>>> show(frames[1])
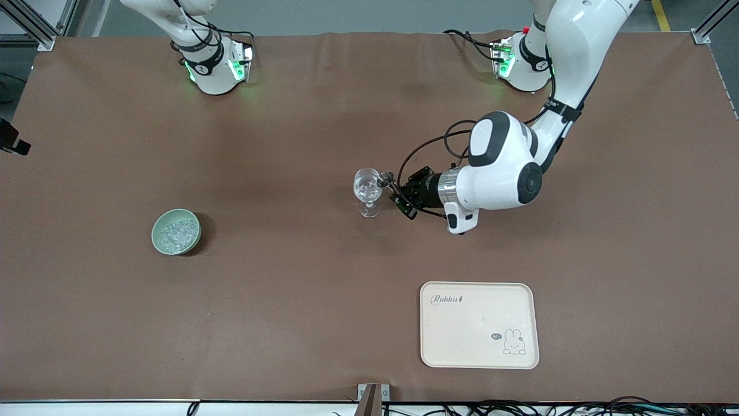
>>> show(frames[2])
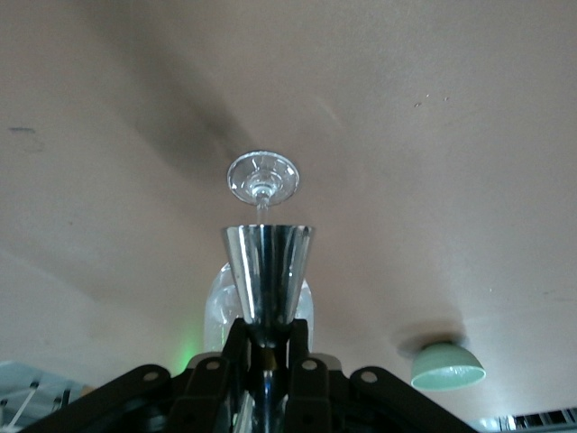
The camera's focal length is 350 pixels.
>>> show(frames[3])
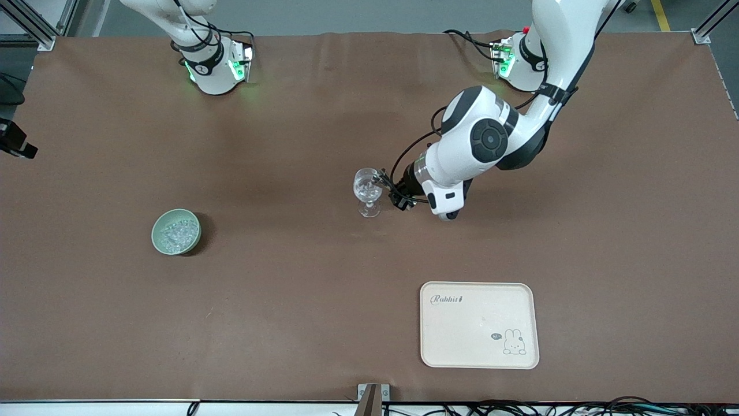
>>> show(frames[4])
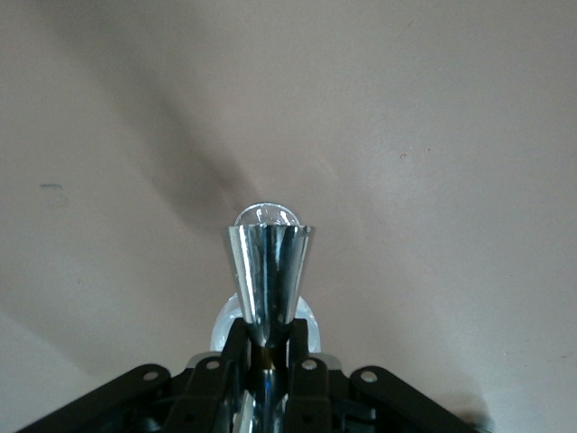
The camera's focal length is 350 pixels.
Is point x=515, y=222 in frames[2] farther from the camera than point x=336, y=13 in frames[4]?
yes
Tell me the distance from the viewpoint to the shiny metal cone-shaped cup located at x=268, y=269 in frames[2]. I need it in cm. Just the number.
13.6
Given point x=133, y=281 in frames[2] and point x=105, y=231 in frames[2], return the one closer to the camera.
point x=105, y=231 in frames[2]
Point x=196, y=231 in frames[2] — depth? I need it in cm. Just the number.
39.9
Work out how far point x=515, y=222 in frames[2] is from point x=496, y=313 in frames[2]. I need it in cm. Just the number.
24.7
